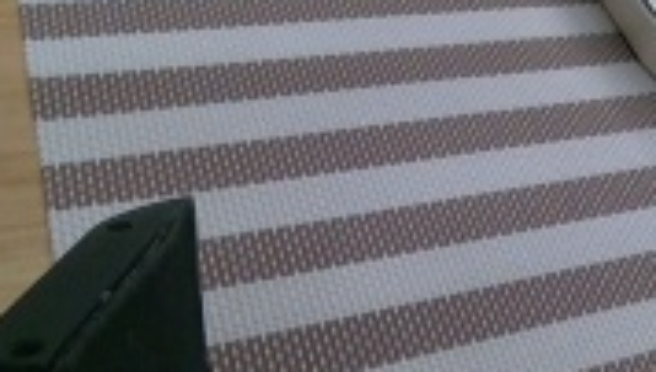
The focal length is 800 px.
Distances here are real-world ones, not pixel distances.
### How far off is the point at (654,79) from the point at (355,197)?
The distance is about 0.099 m.

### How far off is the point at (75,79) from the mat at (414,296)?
The distance is about 0.088 m.

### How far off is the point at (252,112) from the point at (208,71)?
The distance is about 0.015 m.

